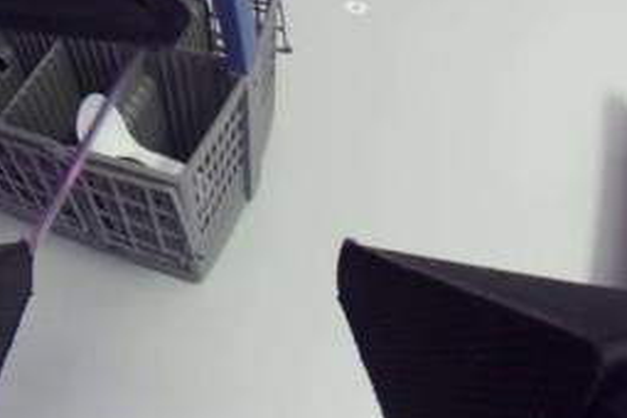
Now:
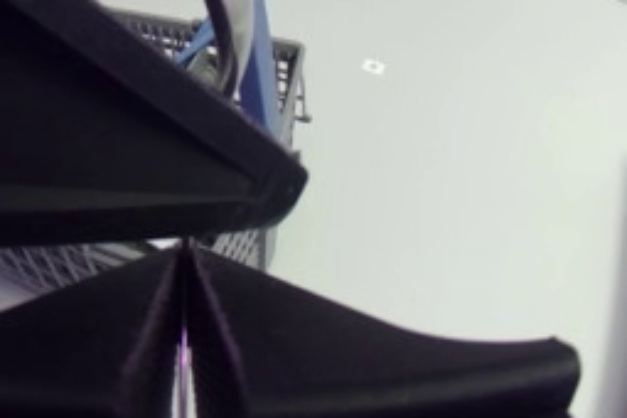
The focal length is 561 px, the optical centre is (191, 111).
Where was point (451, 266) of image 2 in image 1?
[431, 193]
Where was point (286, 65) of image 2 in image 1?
out of view
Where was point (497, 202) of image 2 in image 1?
[477, 134]
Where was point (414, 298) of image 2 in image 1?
[395, 222]
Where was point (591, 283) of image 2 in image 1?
[571, 213]
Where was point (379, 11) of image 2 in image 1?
out of view
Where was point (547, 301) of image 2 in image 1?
[527, 228]
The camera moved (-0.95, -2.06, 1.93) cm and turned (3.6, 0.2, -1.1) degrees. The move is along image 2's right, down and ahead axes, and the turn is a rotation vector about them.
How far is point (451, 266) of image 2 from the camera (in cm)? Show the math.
Match in image 1: (431, 193)
Lens distortion: too large to triangulate
Depth ≈ 31.9 cm
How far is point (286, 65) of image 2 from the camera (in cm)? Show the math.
Match in image 1: out of view, so can't triangulate
Depth ≈ 30.6 cm
